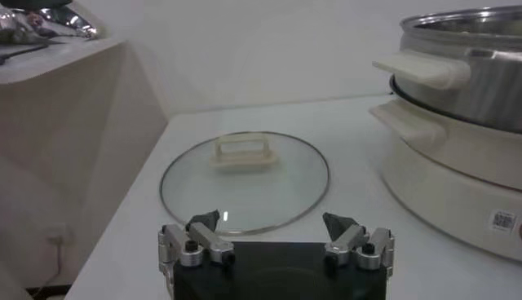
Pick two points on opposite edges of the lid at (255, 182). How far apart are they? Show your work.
Actual size ≈ 27.7 cm
Edges: (159, 187), (329, 179)
Size in pixels = √((329 − 159)² + (187 − 179)²) = 170 px
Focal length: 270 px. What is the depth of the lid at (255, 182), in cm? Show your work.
Distance = focal length × actual size ÷ size in pixels = 270 × 27.7 ÷ 170 = 44.0 cm
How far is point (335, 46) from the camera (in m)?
0.645
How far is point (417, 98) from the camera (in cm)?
29.4
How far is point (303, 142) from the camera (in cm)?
52.9
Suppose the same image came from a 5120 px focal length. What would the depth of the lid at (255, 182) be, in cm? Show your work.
Distance = focal length × actual size ÷ size in pixels = 5120 × 27.7 ÷ 170 = 834.3 cm
